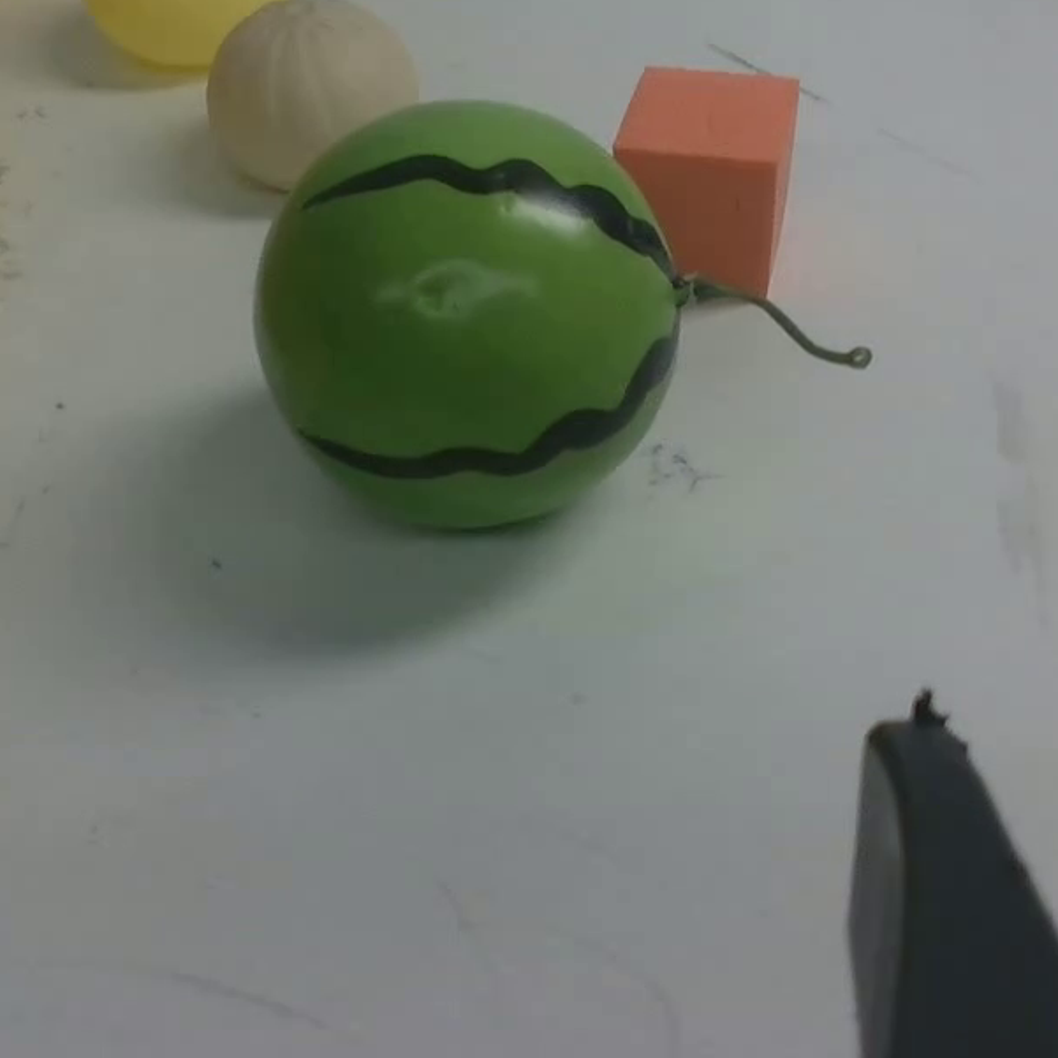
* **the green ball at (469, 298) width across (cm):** 7
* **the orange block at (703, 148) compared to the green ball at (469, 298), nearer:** green ball
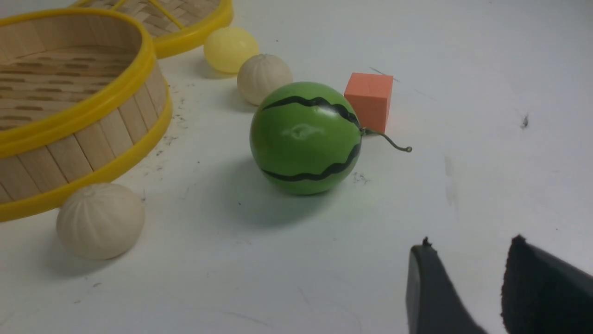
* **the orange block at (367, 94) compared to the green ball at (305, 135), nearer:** green ball
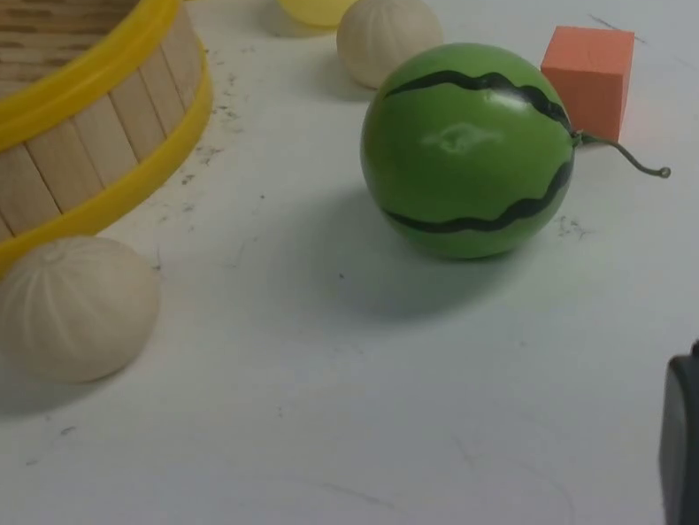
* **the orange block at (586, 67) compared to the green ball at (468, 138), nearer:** green ball
